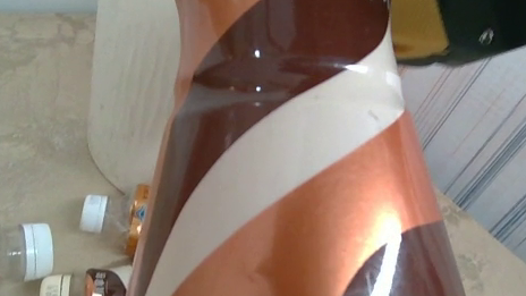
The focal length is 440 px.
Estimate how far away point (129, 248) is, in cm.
35.8
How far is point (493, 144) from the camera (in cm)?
68.4
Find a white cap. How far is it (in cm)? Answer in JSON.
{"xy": [37, 234], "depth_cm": 30.8}
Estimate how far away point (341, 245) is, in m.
0.054
